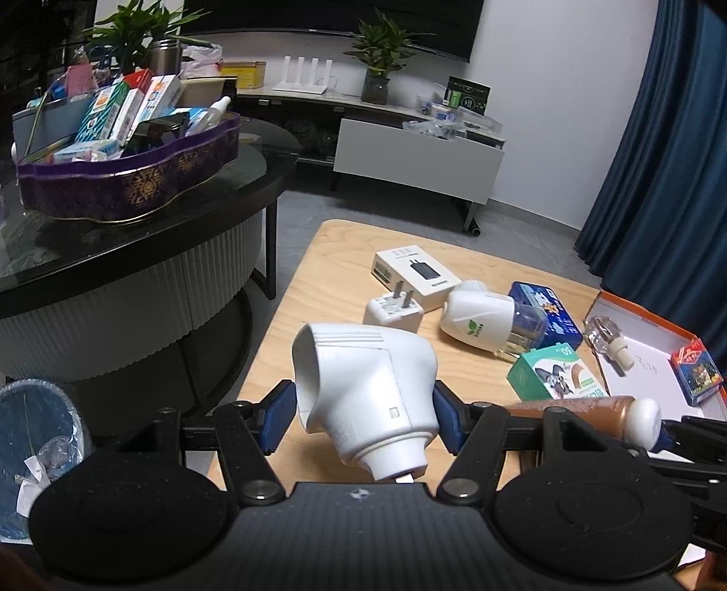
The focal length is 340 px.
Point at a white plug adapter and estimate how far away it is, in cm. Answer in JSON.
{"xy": [395, 310], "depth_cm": 25.0}
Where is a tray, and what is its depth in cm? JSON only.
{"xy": [125, 189], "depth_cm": 22.7}
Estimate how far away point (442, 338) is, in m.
0.299
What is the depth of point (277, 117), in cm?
116.8
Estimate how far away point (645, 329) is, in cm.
34.2
